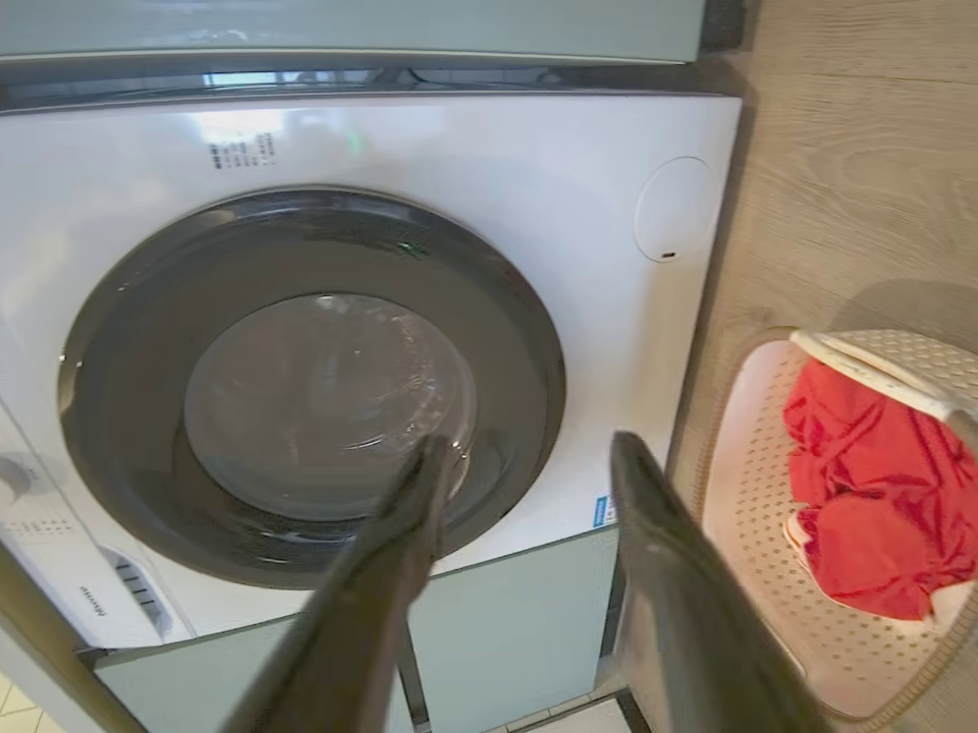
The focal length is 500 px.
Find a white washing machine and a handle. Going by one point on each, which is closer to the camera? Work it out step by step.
White washing machine: pixel (222, 291), depth ≈ 42.5 cm
Handle: pixel (841, 354), depth ≈ 32.6 cm
Depths: 32.6 < 42.5
Closer to the camera: handle
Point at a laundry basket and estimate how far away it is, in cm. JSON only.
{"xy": [869, 665], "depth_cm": 40.8}
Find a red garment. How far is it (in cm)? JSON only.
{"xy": [887, 480], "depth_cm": 39.3}
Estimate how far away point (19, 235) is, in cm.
38.0
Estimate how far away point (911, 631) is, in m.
0.408
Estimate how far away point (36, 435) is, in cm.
45.3
